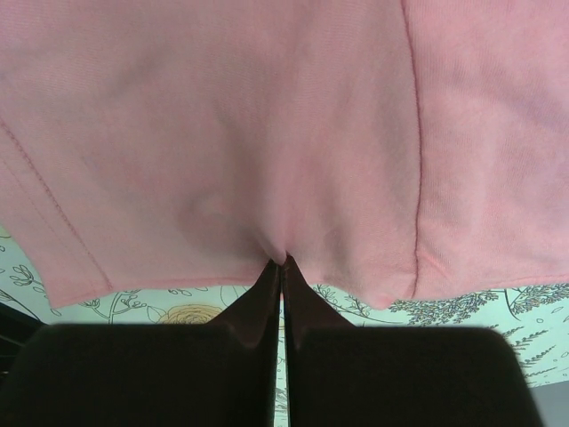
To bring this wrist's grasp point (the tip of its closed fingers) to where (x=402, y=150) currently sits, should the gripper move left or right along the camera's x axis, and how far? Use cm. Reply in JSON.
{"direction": "right", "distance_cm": 4.0}

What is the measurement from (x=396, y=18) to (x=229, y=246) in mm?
96

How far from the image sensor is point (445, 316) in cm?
19.2

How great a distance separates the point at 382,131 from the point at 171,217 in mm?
80

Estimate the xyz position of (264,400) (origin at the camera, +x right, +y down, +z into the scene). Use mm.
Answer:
(-4, 33, 62)

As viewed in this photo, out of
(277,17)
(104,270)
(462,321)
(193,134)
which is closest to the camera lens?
(277,17)

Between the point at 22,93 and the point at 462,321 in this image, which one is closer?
the point at 22,93

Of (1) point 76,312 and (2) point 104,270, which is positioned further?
(1) point 76,312

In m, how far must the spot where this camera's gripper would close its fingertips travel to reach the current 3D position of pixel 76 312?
0.11

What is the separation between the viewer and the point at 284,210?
12.9cm

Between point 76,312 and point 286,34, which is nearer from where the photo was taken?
point 286,34

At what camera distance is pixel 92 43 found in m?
0.09

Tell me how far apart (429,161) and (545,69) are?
0.04 metres

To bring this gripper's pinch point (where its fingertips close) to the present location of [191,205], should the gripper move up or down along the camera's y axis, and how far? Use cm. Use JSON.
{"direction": "up", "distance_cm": 2.3}

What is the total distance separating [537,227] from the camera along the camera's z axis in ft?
0.46

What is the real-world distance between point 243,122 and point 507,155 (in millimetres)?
90

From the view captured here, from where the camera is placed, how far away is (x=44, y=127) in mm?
103

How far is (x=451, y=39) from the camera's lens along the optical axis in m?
0.09

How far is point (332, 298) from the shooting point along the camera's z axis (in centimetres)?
17.3

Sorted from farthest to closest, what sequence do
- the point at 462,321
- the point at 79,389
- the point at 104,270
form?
1. the point at 462,321
2. the point at 104,270
3. the point at 79,389

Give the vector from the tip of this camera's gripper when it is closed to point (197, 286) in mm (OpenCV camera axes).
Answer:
(-38, 12, 10)

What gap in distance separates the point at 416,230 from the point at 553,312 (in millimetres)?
126

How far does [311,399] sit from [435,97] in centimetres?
9.8

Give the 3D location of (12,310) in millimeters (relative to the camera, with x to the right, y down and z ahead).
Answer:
(-134, 46, 170)

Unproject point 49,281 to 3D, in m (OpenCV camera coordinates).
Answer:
(-0.098, 0.027, 0.144)

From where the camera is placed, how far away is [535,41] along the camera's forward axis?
93mm

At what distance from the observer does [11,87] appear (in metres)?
0.09
